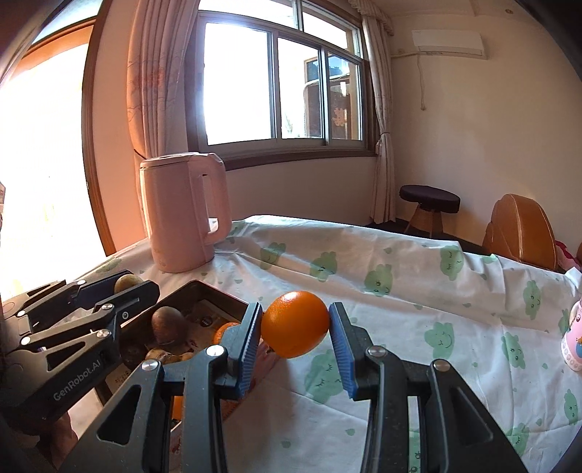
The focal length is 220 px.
Distance of pixel (224,78) from the lens, in inches? ~39in.
Need depth of pixel (381,71) from the camera. (Unit: inches) ~59in.
Point to an orange, then give the depth in inches. Answer "n/a" if you can't see it. (295,324), 4in
How far is the table at (418,302) from where the picture was taken, in inches? Answer "n/a" if you can't see it. ~11in.
